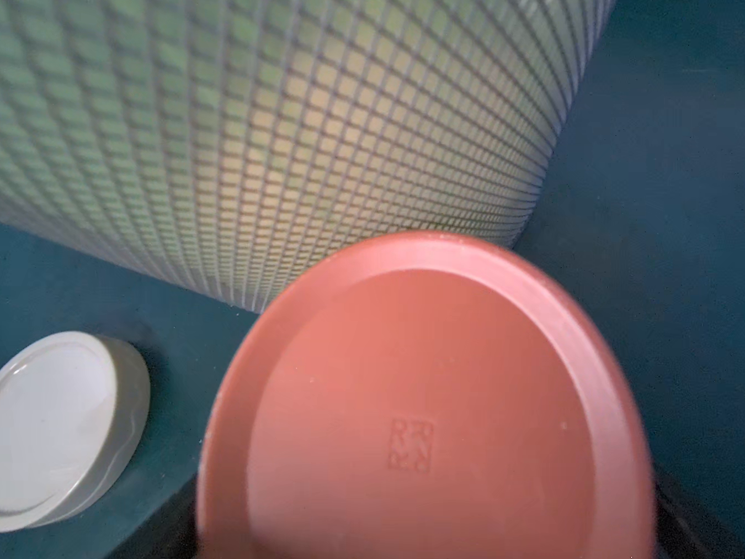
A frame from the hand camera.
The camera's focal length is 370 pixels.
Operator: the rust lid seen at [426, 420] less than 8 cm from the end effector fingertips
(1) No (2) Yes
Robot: 2
